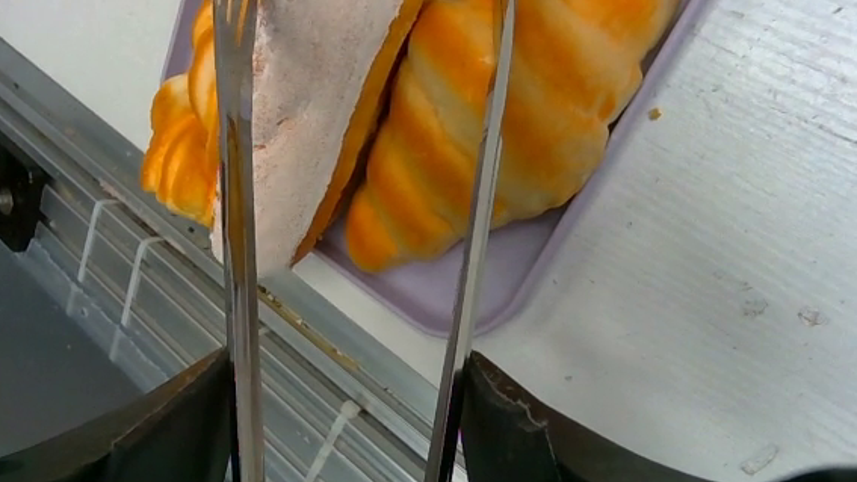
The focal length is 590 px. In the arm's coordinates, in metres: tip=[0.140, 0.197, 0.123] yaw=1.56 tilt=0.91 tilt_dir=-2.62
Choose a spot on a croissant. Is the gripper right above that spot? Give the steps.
Croissant: pixel (525, 91)
Going straight down, the gripper lands at: (504, 307)
Offset right in the image ≈ 0.021 m
Offset up in the image ≈ 0.074 m
Image right, in the arm's axes = (cos(yaw), sin(yaw)) = (cos(1.56), sin(1.56)) = (0.011, 1.000)
Image up, in the arm's axes = (-sin(yaw), cos(yaw)) = (-1.000, 0.011)
Move = offset right × image right + offset up × image up = 0.021 × (0.011, 1.000) + 0.074 × (-1.000, 0.011) = (-0.074, 0.022) m
New position = tip + move = (0.140, 0.197) + (-0.074, 0.022) = (0.066, 0.219) m
Length of the move = √((-0.074)² + 0.022²) = 0.077 m
Lined up (within 0.02 m)? 0.077 ≥ 0.02, so no
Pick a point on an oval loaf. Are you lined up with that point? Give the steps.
Oval loaf: pixel (321, 61)
Going straight down, the gripper lands at: (504, 307)
Offset right in the image ≈ -0.038 m
Offset up in the image ≈ 0.086 m
Image right, in the arm's axes = (cos(yaw), sin(yaw)) = (cos(1.56), sin(1.56)) = (0.011, 1.000)
Image up, in the arm's axes = (-sin(yaw), cos(yaw)) = (-1.000, 0.011)
Move = offset right × image right + offset up × image up = -0.038 × (0.011, 1.000) + 0.086 × (-1.000, 0.011) = (-0.086, -0.037) m
New position = tip + move = (0.140, 0.197) + (-0.086, -0.037) = (0.054, 0.160) m
Length of the move = √((-0.086)² + (-0.037)²) = 0.094 m
Lined up (within 0.02 m)? 0.094 ≥ 0.02, so no
